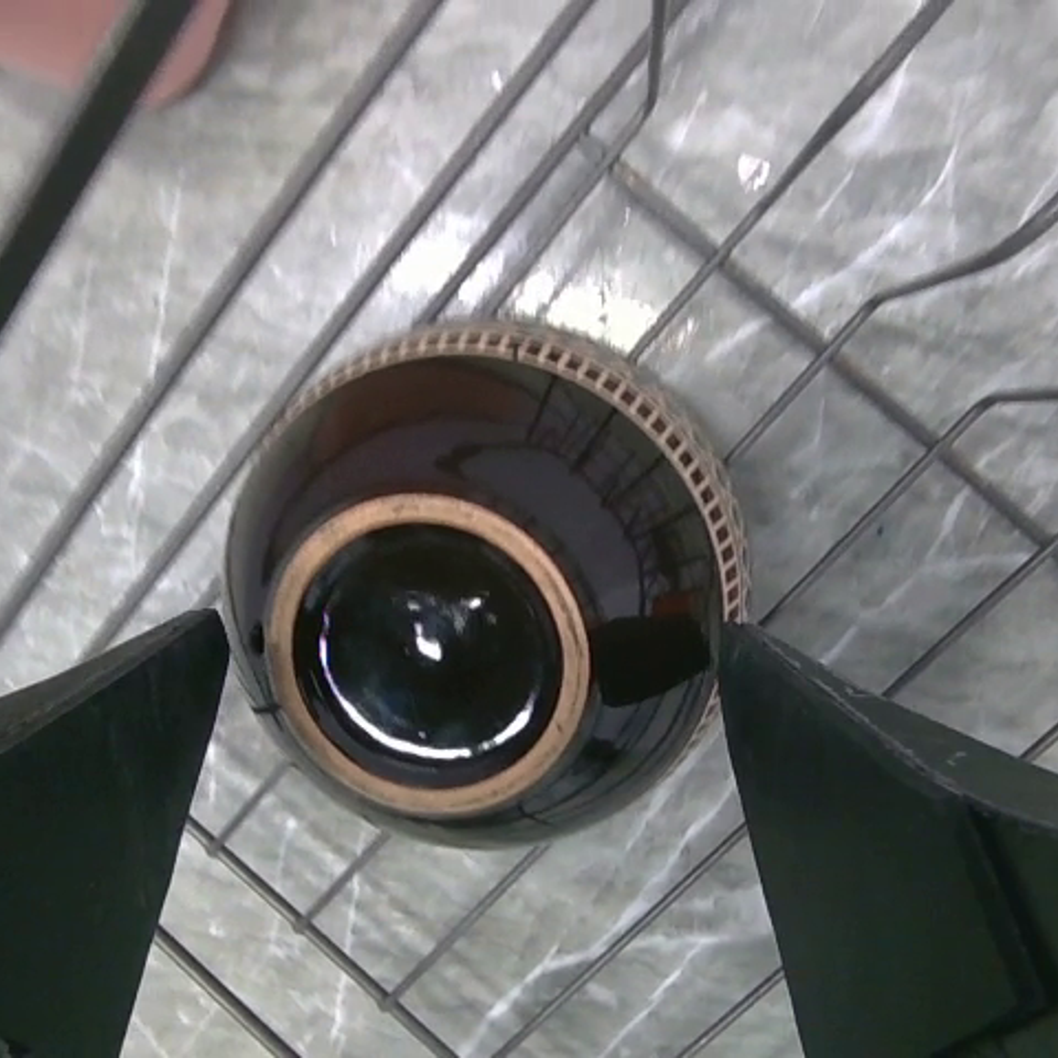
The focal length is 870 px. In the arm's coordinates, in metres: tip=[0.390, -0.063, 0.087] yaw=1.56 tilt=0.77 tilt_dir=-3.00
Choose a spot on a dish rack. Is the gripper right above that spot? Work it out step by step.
Dish rack: at (587, 153)
Where the gripper would land: (469, 637)
Error right in the picture ≈ 0.014 m
Error up in the picture ≈ 0.101 m
Picture right, in the arm's axes = (cos(yaw), sin(yaw)) = (cos(1.56), sin(1.56)) = (0.011, 1.000)
Picture up, in the arm's axes = (-sin(yaw), cos(yaw)) = (-1.000, 0.011)
Move = error right * picture right + error up * picture up = 0.014 * (0.011, 1.000) + 0.101 * (-1.000, 0.011) = (-0.101, 0.015) m
Target = tip + move = (0.390, -0.063) + (-0.101, 0.015) = (0.289, -0.048) m
Distance to move = sqrt((-0.101)^2 + 0.015^2) = 0.102 m
Lined up (within 0.02 m)? 0.102 >= 0.02, so no
